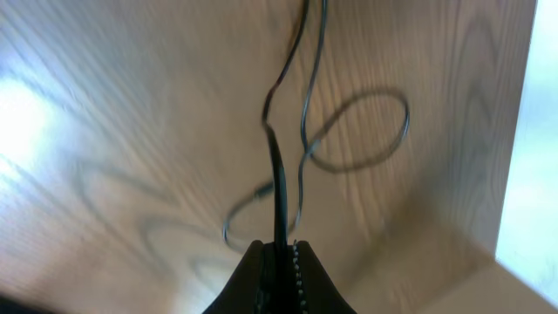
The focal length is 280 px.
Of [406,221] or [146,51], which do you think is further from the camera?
[406,221]

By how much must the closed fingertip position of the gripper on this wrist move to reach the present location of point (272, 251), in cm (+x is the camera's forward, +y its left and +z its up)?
(-0.8, 0.2, 0.5)

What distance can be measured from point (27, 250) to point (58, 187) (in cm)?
8.3

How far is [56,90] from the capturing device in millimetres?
224

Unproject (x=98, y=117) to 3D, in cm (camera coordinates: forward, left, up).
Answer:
(24.5, 15.9, 3.5)

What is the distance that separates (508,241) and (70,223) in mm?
942

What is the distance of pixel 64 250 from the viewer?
299 mm

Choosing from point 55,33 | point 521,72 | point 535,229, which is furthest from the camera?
point 535,229

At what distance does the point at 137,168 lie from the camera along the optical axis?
283mm

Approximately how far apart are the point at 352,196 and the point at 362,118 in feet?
0.44

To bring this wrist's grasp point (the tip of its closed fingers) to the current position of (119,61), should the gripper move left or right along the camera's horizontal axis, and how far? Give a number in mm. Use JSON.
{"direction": "left", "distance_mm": 132}

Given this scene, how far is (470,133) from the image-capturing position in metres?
0.47

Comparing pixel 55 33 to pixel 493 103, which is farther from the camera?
pixel 493 103

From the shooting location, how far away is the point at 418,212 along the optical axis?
0.54 m

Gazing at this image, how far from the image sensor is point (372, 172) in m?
0.42

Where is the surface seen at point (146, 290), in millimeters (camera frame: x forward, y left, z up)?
(374, 180, -178)

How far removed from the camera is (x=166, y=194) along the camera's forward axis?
310 mm

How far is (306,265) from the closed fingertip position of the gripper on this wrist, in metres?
0.02

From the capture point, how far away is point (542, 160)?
1.665 ft

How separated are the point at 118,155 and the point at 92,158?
21mm

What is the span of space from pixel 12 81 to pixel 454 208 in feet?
2.30

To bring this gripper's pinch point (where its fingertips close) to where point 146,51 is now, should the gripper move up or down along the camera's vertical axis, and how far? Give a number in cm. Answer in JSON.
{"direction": "up", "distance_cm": 12.1}

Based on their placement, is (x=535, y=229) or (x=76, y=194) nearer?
(x=76, y=194)

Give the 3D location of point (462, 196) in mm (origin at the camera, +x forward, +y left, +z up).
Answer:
(575, -371, -80)

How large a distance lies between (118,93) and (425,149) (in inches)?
16.67

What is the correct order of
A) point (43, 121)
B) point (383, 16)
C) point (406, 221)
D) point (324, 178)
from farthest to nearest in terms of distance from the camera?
point (406, 221)
point (324, 178)
point (383, 16)
point (43, 121)

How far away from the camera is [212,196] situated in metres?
0.34
